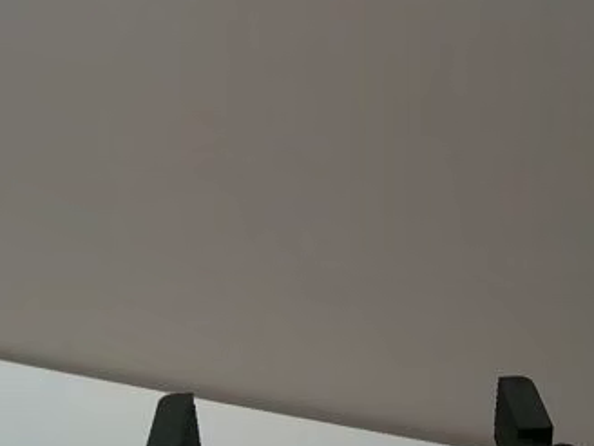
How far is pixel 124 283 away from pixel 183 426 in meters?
0.33

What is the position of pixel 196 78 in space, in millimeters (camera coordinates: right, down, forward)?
(-55, -79, 392)

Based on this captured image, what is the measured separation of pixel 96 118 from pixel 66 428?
194mm

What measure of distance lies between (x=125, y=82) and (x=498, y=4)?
207 millimetres

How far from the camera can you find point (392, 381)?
43.9cm

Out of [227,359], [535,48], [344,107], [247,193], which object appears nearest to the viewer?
[535,48]

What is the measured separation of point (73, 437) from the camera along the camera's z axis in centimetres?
44.2

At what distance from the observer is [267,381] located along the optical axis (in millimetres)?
469

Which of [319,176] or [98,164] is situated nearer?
[319,176]

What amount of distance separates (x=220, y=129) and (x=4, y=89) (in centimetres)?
13.8

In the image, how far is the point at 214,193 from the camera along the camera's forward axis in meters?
0.42

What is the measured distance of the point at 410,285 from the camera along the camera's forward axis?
16.03 inches

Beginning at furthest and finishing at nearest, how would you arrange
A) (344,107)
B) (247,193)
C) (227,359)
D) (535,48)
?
(227,359)
(247,193)
(344,107)
(535,48)

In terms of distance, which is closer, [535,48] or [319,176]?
[535,48]

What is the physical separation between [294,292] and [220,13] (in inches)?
6.58

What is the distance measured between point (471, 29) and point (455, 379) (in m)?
0.21

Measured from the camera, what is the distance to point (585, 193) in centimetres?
35.4

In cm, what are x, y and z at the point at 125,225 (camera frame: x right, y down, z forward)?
(-10.6, 0.2, 44.9)

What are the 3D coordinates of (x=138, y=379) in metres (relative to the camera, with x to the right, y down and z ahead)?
(-0.110, 0.109, 0.501)

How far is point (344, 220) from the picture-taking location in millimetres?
402

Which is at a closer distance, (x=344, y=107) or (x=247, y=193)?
(x=344, y=107)

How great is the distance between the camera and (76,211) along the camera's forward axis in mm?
455

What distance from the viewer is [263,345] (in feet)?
1.50
